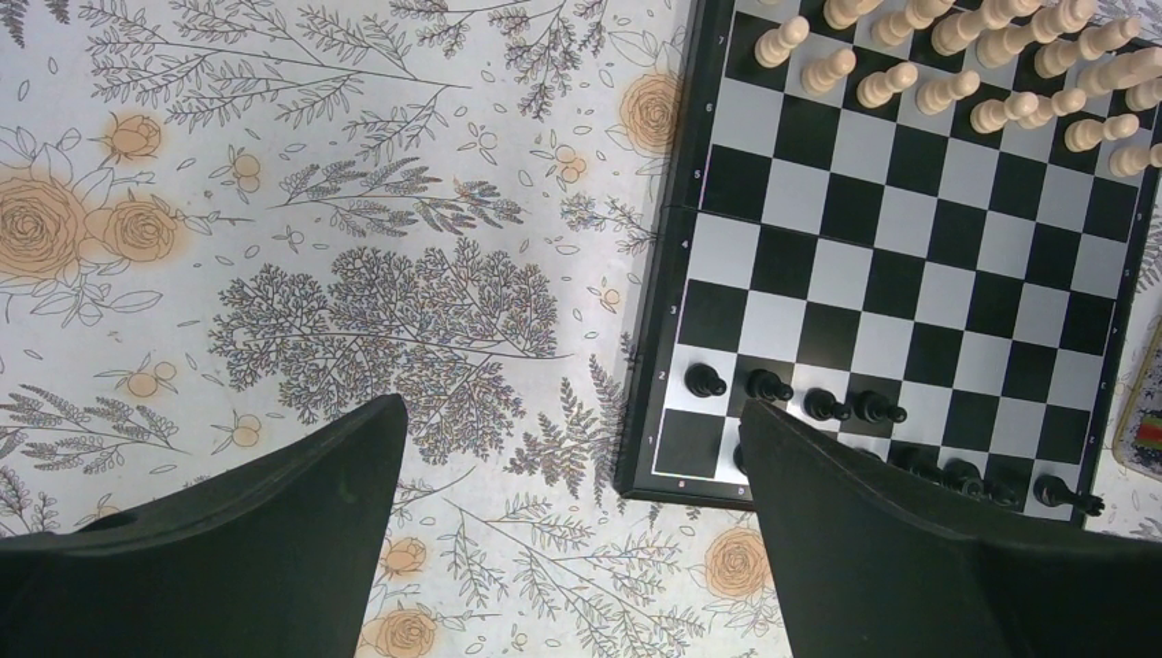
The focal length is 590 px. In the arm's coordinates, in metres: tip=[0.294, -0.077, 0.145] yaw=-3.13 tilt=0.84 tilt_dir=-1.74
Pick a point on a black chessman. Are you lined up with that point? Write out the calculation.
Black chessman: pixel (1051, 490)
Spot straight below the gripper: (523, 358)
Offset right in the picture ≈ 0.288 m
Offset up in the picture ≈ -0.075 m
Picture right, in the arm's axes = (cos(yaw), sin(yaw)) = (cos(-3.13), sin(-3.13)) = (-1.000, -0.012)
Picture up, in the arm's axes = (-sin(yaw), cos(yaw)) = (0.012, -1.000)
Move = offset right * picture right + offset up * picture up = 0.288 * (-1.000, -0.012) + (-0.075) * (0.012, -1.000) = (-0.289, 0.072) m
Goal = tip + move = (0.294, -0.077) + (-0.289, 0.072) = (0.005, -0.005) m
Distance to move = sqrt((-0.289)^2 + 0.072^2) = 0.298 m
Lined up (within 0.02 m)? 0.298 >= 0.02, so no
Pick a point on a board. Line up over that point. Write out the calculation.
Board: pixel (898, 252)
Spot straight below the gripper: (523, 358)
Offset right in the picture ≈ 0.190 m
Offset up in the picture ≈ 0.053 m
Picture right, in the arm's axes = (cos(yaw), sin(yaw)) = (cos(-3.13), sin(-3.13)) = (-1.000, -0.012)
Picture up, in the arm's axes = (-sin(yaw), cos(yaw)) = (0.012, -1.000)
Move = offset right * picture right + offset up * picture up = 0.190 * (-1.000, -0.012) + 0.053 * (0.012, -1.000) = (-0.189, -0.055) m
Goal = tip + move = (0.294, -0.077) + (-0.189, -0.055) = (0.105, -0.132) m
Distance to move = sqrt((-0.189)^2 + (-0.055)^2) = 0.197 m
Lined up already (within 0.02 m)? 0.197 >= 0.02, so no
